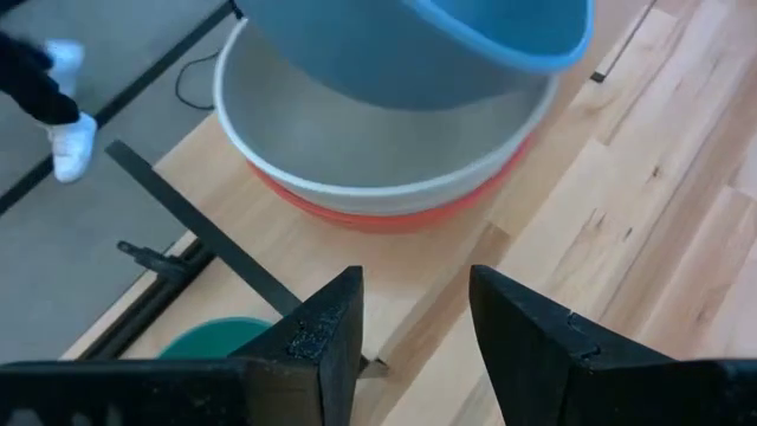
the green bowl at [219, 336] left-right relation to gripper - left
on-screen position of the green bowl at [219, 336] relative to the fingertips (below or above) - below
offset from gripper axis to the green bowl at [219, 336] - left by 142 mm and down by 140 mm
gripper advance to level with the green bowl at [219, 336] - 159 mm
